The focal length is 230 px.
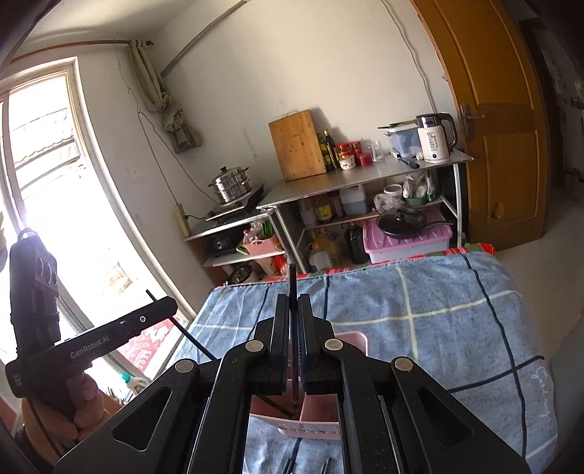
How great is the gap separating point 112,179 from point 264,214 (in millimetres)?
997

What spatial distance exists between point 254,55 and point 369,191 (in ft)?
4.207

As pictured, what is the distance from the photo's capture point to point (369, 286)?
449mm

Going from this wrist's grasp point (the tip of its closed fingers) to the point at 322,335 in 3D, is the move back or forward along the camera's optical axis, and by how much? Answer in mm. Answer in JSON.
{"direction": "back", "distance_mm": 39}

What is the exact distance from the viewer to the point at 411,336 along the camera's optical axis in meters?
0.317

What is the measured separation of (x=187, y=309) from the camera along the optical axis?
58.66 inches

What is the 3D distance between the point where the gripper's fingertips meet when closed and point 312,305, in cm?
35.9

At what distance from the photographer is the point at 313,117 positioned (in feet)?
4.328

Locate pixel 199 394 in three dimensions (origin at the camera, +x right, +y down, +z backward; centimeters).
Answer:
(-3.2, 5.2, -6.1)

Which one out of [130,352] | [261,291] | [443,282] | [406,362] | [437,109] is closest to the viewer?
[406,362]

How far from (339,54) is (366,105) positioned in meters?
0.401

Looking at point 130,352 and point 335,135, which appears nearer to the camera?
point 335,135

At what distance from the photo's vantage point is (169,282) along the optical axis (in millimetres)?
1375

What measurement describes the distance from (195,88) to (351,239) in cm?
169.8

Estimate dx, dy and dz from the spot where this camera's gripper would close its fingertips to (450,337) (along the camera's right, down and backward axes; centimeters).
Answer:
(26.0, 11.4, -14.6)

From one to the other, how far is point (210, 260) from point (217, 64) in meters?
1.526

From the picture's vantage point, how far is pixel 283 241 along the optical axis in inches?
52.63

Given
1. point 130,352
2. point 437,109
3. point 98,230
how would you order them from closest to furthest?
point 437,109 < point 130,352 < point 98,230

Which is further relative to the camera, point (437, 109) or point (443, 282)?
point (437, 109)

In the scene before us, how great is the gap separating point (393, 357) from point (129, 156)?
5.396ft

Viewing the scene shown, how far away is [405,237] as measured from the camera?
3.688 ft

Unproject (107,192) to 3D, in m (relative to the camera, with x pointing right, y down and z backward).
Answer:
(-1.143, -0.326, -1.025)

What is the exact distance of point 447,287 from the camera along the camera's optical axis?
360mm

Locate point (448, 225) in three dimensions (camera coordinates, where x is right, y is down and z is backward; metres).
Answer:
(0.922, -0.115, -1.072)

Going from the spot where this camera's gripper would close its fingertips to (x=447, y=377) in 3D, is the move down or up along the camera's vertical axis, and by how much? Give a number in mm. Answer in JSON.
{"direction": "down", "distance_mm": 156}

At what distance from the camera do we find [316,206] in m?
1.507

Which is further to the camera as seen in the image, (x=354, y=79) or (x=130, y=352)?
(x=130, y=352)
